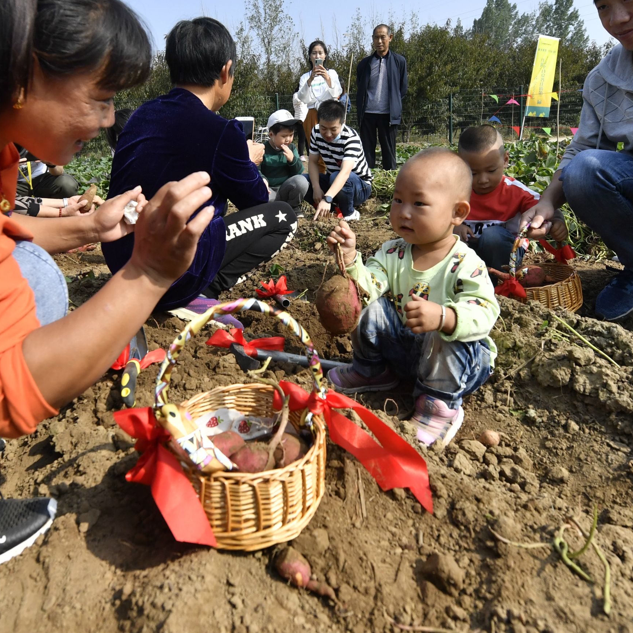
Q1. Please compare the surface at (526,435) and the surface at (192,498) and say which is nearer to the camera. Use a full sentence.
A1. From the camera's viewpoint, the closer of the surface at (526,435) and the surface at (192,498) is the surface at (192,498).

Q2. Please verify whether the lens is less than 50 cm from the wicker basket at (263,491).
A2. no

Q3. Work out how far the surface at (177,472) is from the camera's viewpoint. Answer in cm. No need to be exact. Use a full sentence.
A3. The photo places the surface at (177,472) at a depth of 100 cm.

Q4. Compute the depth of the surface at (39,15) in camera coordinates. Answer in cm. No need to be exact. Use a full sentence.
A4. The surface at (39,15) is at a depth of 87 cm.

